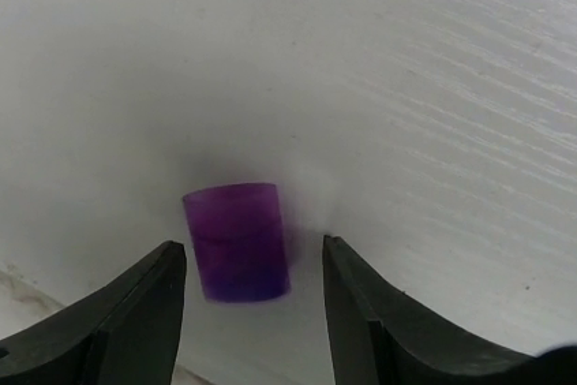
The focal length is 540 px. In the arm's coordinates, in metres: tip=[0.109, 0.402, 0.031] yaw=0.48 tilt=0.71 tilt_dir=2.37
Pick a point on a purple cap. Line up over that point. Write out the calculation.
Purple cap: pixel (235, 219)
Going straight down, the gripper lands at: (253, 251)
Gap right in the picture ≈ -0.002 m
Gap up in the picture ≈ 0.011 m
Picture right, in the arm's axes = (cos(yaw), sin(yaw)) = (cos(0.48), sin(0.48)) = (0.887, 0.462)
Picture up, in the arm's axes = (-sin(yaw), cos(yaw)) = (-0.462, 0.887)
Move = gap right * picture right + gap up * picture up = -0.002 * (0.887, 0.462) + 0.011 * (-0.462, 0.887) = (-0.007, 0.009) m
Goal = tip + move = (0.109, 0.402) + (-0.007, 0.009) = (0.102, 0.411) m
Length of the move = sqrt((-0.007)^2 + 0.009^2) = 0.011 m
Lined up before the move (within 0.02 m)? 0.011 < 0.02, so yes
